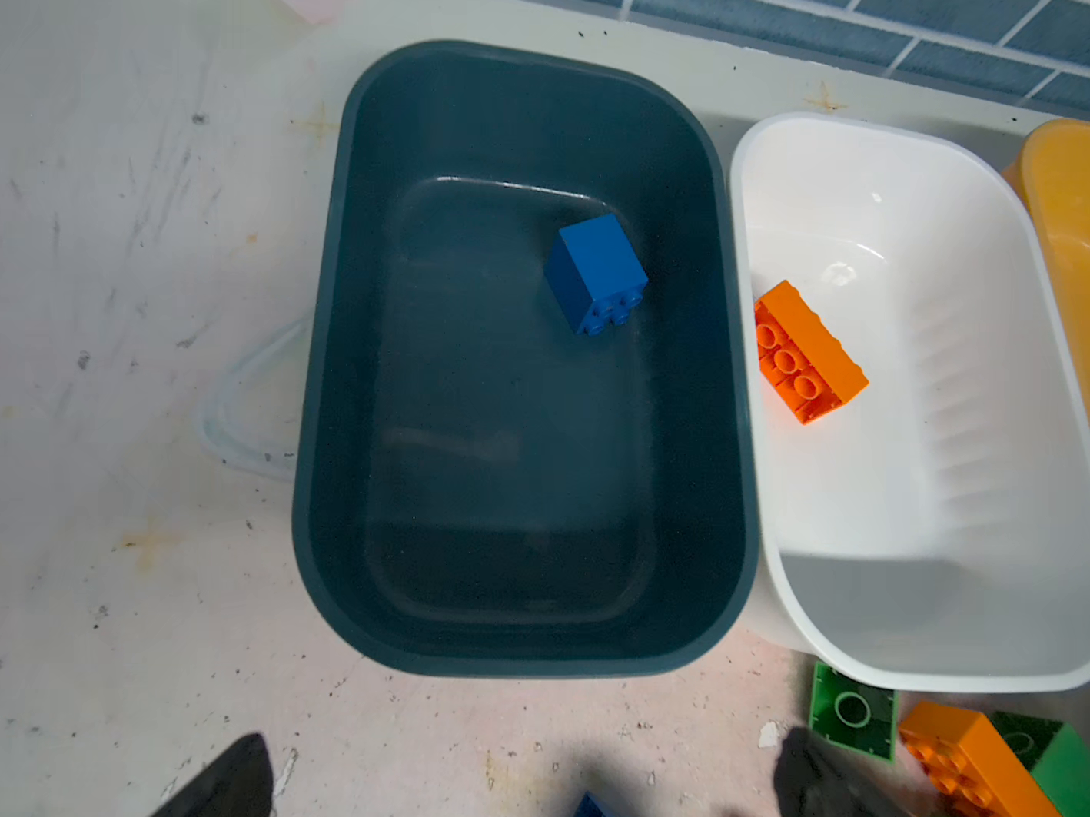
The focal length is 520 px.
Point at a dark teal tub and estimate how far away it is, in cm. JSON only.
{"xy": [528, 483], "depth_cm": 24.7}
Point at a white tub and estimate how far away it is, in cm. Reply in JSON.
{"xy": [943, 570], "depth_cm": 26.9}
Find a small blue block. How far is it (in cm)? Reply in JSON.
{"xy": [595, 272], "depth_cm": 24.7}
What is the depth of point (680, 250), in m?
0.252
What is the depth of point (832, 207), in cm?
29.4
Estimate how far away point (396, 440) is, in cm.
24.1
